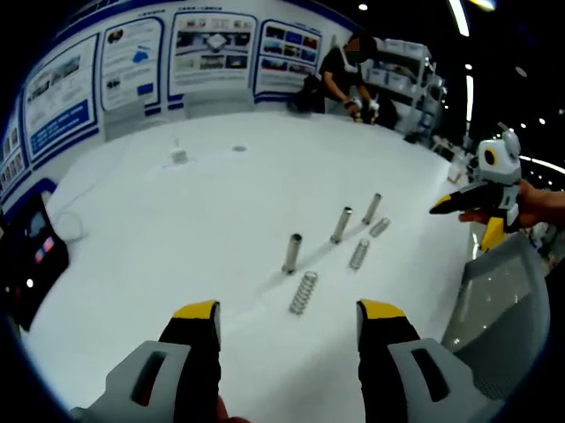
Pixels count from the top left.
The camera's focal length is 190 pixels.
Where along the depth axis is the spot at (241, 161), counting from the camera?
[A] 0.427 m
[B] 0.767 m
[A] 0.427 m
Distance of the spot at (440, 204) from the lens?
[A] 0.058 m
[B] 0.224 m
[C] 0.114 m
[B] 0.224 m
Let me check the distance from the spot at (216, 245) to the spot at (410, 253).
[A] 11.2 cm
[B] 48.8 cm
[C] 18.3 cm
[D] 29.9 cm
[D] 29.9 cm
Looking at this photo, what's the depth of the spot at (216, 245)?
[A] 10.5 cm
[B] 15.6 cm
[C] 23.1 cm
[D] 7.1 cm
[C] 23.1 cm
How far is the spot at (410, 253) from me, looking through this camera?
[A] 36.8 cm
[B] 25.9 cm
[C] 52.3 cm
[B] 25.9 cm
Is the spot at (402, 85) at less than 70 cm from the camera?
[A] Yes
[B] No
[B] No
